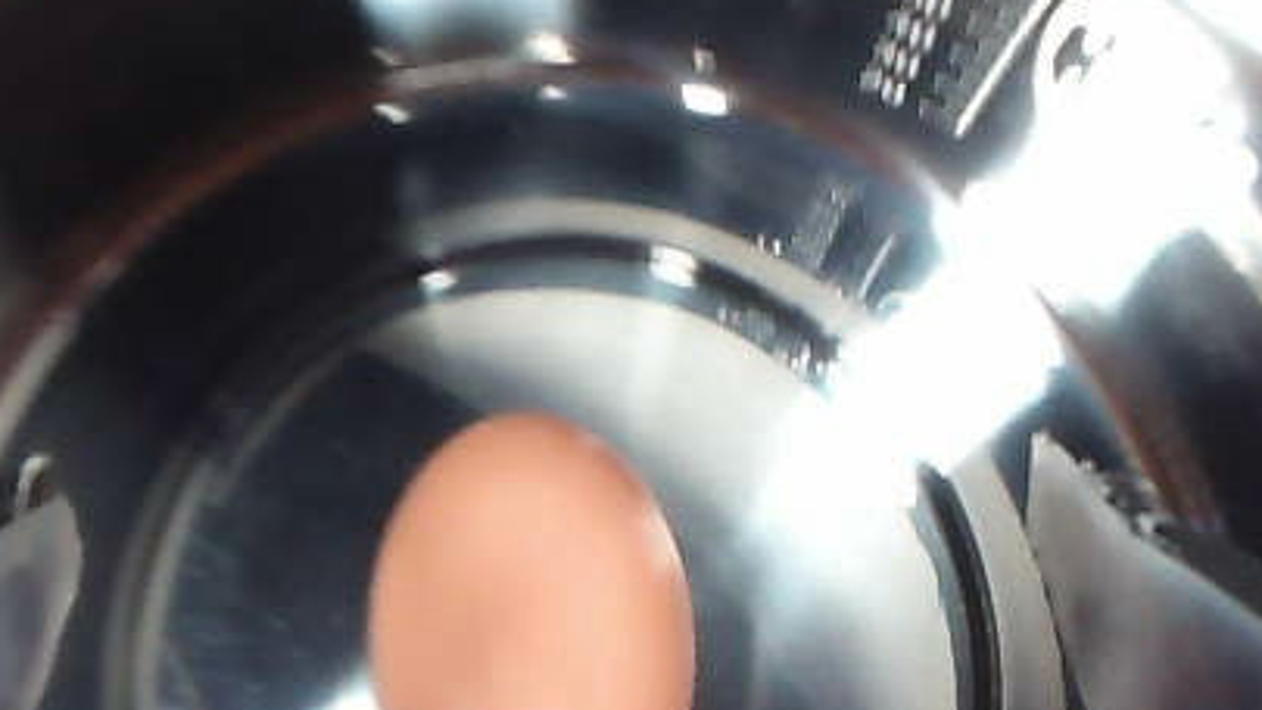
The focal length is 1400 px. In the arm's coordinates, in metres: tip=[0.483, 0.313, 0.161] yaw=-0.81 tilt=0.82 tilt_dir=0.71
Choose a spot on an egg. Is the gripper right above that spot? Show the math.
Egg: pixel (534, 643)
Going straight down, the gripper lands at: (545, 587)
Gap right in the image ≈ -0.001 m
Gap up in the image ≈ -0.006 m
Image right, in the arm's axes = (cos(yaw), sin(yaw)) = (cos(-0.81), sin(-0.81)) = (0.689, -0.724)
Image up, in the arm's axes = (-sin(yaw), cos(yaw)) = (0.724, 0.689)
Move = gap right × image right + gap up × image up = -0.001 × (0.689, -0.724) + (-0.006) × (0.724, 0.689) = (-0.005, -0.003) m
New position = tip + move = (0.483, 0.313) + (-0.005, -0.003) = (0.478, 0.310) m
Distance to move = √((-0.005)² + (-0.003)²) = 0.006 m
Lined up (within 0.02 m)? 0.006 < 0.02, so yes
